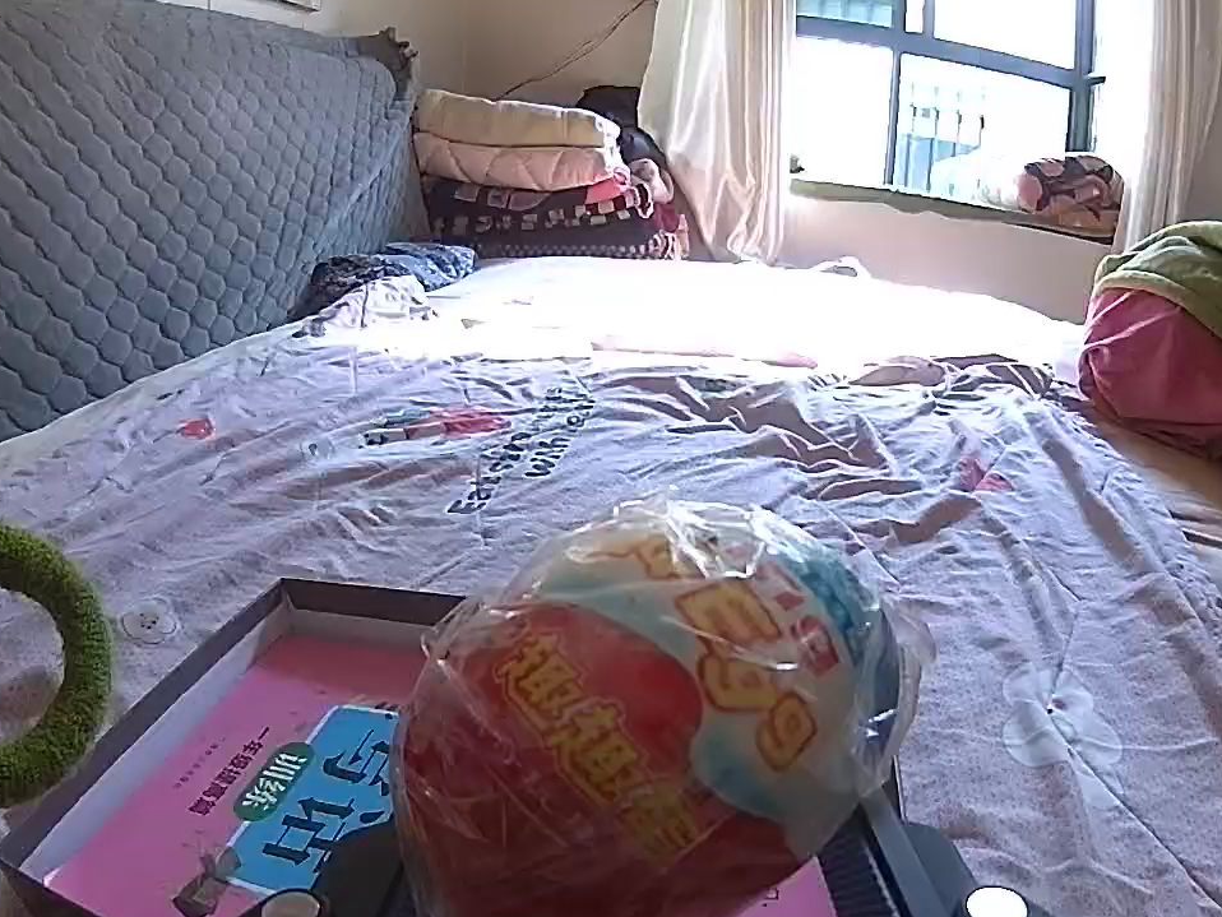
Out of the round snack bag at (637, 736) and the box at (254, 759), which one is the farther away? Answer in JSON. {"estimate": "box"}
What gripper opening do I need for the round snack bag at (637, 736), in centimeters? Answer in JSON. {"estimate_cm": 4.6}
